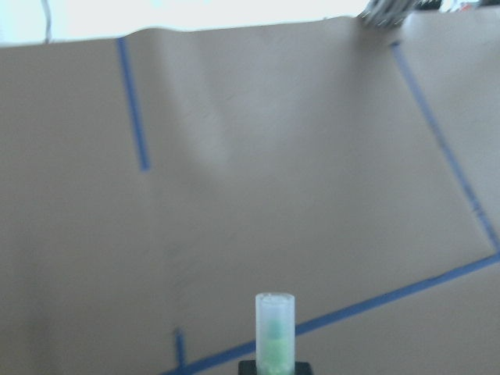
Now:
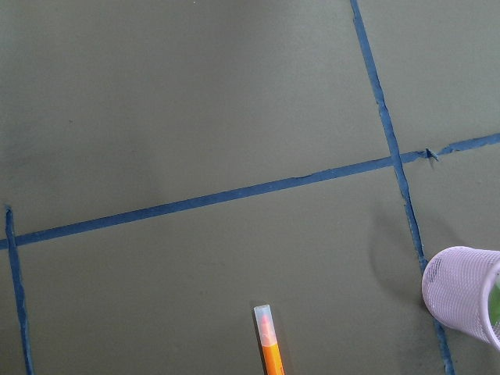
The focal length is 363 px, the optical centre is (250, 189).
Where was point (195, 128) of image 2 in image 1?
[353, 232]
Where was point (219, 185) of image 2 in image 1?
[385, 284]
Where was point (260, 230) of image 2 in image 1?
[429, 324]
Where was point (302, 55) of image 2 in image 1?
[420, 169]
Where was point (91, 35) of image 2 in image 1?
[249, 154]
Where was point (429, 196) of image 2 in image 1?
out of view
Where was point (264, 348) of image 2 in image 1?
out of view
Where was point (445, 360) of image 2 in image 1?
out of view
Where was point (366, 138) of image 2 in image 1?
[486, 235]
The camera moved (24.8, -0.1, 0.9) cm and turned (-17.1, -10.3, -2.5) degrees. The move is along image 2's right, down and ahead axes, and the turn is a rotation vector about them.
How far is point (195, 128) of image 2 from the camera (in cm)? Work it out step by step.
In image 1: (353, 232)
Lens distortion: small
With the camera's turn undone = (353, 232) rotated by (17.1, 10.3, 2.5) degrees = (430, 128)
Disparity in x = 430 - 195 = 235 px
Pixels from centre = 430 - 250 = 180 px
Depth = (focal length * move right - pixels from centre * move ahead) / disparity = (363 * 24.8 - 180 * 0.9) / 235 = (9002.4 - 162) / 235 = 8840.4 / 235 = 37.6 cm
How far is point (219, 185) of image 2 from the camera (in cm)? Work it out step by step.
In image 1: (385, 284)
Lens distortion: small
With the camera's turn undone = (385, 284) rotated by (17.1, 10.3, 2.5) degrees = (457, 184)
Disparity in x = 457 - 219 = 238 px
Pixels from centre = 457 - 250 = 207 px
Depth = (focal length * move right - pixels from centre * move ahead) / disparity = (363 * 24.8 - 207 * 0.9) / 238 = (9002.4 - 186.3) / 238 = 8816.1 / 238 = 37.0 cm
